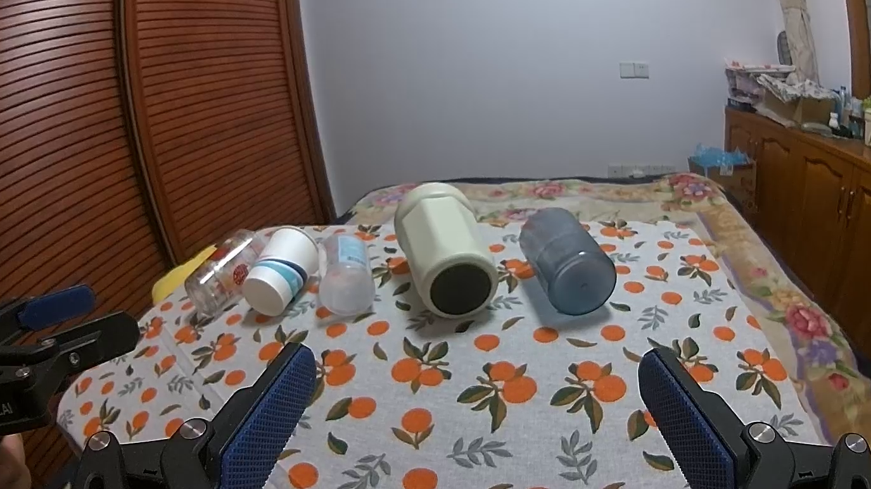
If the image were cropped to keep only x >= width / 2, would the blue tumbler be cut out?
No
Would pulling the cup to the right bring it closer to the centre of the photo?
Yes
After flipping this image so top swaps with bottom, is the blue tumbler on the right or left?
Right
